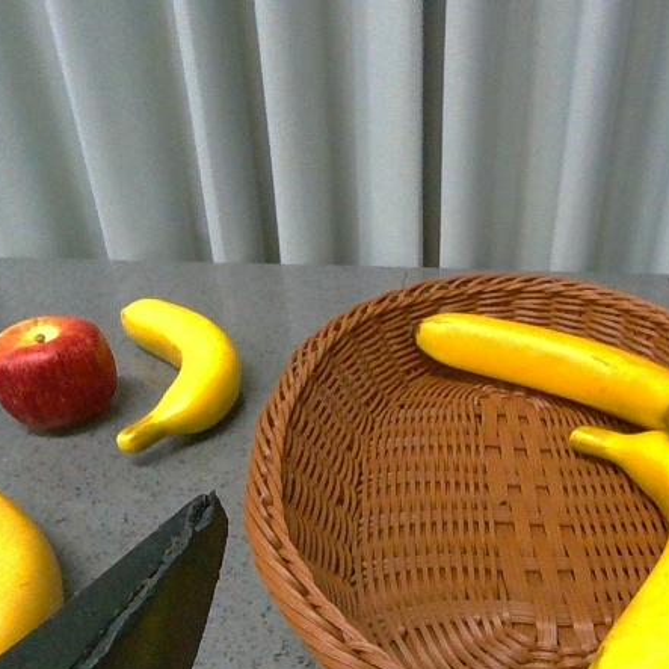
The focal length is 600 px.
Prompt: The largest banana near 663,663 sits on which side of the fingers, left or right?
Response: I'd say right.

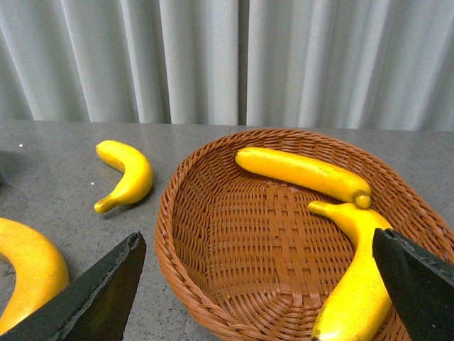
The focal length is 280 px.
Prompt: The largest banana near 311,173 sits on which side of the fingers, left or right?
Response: I'd say right.

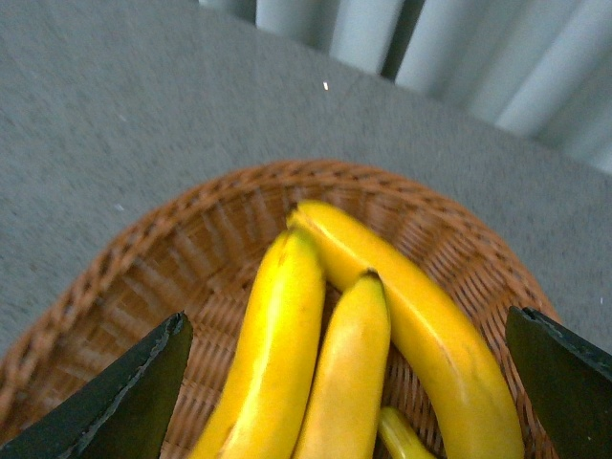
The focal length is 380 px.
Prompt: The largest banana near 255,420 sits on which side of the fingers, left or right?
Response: I'd say left.

